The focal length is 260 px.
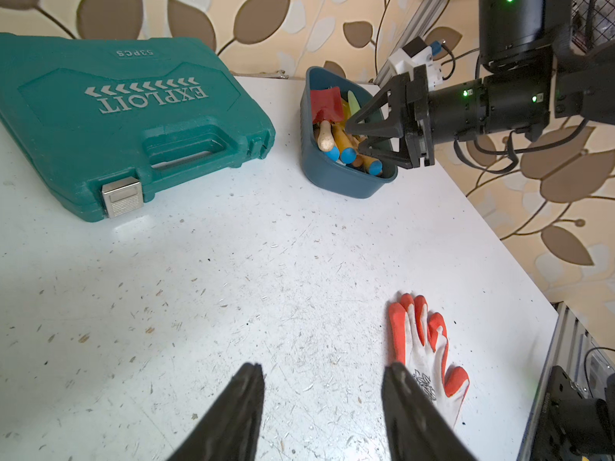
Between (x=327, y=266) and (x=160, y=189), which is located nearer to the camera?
(x=160, y=189)

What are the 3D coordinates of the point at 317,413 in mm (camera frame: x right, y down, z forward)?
(11, 175, 263)

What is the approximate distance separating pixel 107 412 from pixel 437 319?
38.1 cm

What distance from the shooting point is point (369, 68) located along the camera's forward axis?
708mm

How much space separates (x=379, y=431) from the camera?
0.907ft

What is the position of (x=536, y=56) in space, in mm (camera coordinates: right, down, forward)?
(216, -154, 228)

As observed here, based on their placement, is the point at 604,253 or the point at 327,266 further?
the point at 604,253

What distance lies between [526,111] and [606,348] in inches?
26.01

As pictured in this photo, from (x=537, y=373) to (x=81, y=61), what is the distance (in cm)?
76.9

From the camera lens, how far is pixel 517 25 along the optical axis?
22.2cm

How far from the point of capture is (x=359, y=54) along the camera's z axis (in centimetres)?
64.7

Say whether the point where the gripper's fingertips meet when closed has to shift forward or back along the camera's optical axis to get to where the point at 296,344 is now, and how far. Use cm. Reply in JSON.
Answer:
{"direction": "forward", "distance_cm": 19.3}

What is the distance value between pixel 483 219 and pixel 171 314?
74.2 centimetres

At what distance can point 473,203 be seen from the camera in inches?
26.71

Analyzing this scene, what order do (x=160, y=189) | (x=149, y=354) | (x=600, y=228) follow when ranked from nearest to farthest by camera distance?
(x=149, y=354), (x=160, y=189), (x=600, y=228)

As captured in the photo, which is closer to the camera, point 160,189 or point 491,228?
point 160,189

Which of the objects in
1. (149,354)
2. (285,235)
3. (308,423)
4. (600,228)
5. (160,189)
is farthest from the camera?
(600,228)

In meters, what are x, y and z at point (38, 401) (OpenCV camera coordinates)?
(-0.193, 0.115, 0.198)

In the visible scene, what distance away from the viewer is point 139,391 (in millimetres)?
221

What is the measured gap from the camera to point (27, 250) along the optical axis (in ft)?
0.783

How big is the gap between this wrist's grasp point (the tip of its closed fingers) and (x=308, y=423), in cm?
20.6

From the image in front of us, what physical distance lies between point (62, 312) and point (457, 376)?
0.438 metres

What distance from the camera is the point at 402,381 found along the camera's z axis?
0.256ft

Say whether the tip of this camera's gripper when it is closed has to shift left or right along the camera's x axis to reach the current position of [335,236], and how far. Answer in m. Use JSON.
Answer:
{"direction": "right", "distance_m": 0.038}

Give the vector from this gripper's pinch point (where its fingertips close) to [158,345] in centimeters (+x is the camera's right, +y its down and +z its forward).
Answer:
(-13.9, 4.7, 14.5)

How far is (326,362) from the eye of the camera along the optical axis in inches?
11.48

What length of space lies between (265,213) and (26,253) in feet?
0.731
